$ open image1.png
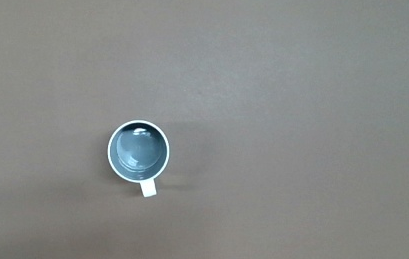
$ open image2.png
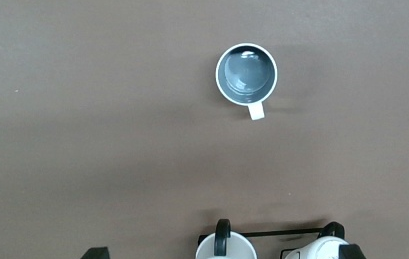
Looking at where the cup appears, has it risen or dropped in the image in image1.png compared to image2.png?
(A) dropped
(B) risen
(A)
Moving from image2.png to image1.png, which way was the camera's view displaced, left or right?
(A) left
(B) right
(B)
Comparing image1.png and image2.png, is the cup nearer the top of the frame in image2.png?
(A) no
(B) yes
(B)
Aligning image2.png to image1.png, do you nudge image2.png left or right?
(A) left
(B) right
(A)
